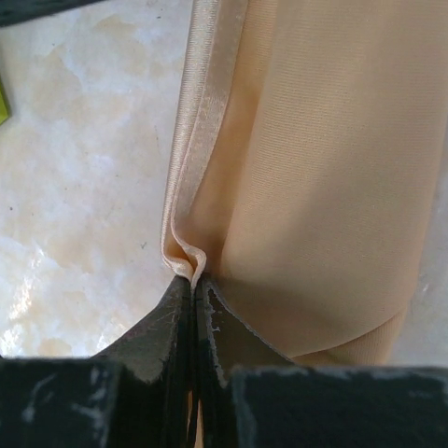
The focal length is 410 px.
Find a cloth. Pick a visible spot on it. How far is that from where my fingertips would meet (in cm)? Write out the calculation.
Where the fingertips would meet: pixel (195, 282), depth ~ 14.9 cm
Cloth: pixel (317, 81), depth ~ 11.6 cm
Forward = object depth - fingertip depth = 11.6 - 14.9 = -3.3 cm
Right of the fingertips ~ 3.6 cm
Down from the fingertips ~ -6.2 cm
Total distance = sqrt(forward**2 + right**2 + down**2) = sqrt((-3.3)**2 + 3.6**2 + (-6.2)**2) = 7.9 cm
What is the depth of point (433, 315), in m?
0.121
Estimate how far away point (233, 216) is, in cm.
13.1
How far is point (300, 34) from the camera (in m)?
0.116
